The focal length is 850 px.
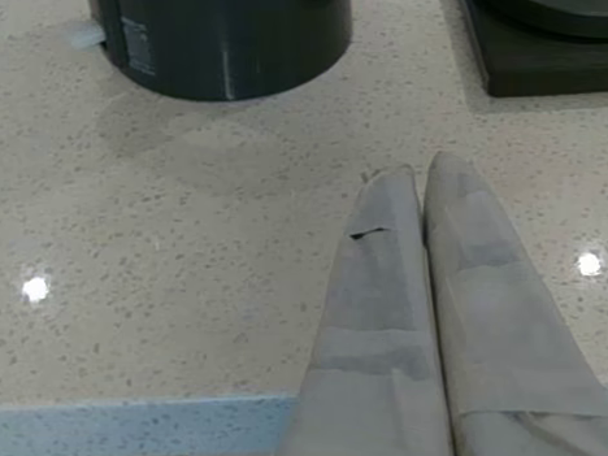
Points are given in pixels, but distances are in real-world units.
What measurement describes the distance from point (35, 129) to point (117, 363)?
0.167 meters

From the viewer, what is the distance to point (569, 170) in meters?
0.398

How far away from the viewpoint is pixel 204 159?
419 millimetres

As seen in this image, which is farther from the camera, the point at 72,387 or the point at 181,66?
the point at 181,66

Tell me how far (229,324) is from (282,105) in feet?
0.485

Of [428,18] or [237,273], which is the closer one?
[237,273]

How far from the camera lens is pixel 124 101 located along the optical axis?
1.502 ft

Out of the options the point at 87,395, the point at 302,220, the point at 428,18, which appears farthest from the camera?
the point at 428,18

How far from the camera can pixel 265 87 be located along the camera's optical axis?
1.479ft

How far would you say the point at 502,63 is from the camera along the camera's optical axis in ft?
1.522

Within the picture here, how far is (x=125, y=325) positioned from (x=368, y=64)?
0.697ft

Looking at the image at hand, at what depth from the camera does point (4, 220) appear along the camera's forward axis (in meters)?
0.395

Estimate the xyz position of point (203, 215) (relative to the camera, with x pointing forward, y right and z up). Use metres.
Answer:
(0.389, -0.046, 0.006)

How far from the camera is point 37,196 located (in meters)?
0.406

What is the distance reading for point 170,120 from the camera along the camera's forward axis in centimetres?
44.4

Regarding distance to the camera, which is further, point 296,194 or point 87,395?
point 296,194

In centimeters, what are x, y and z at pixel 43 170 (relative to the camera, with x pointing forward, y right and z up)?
(42.0, -12.7, 2.8)

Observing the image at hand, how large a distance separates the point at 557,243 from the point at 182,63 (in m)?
0.210

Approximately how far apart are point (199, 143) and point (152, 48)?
57mm

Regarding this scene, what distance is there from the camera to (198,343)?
33.6 centimetres

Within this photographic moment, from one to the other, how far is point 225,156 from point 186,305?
0.096 m

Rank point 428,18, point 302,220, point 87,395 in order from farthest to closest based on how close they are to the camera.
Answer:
1. point 428,18
2. point 302,220
3. point 87,395

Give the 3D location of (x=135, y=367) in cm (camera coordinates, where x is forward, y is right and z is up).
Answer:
(33.0, -6.5, -5.4)
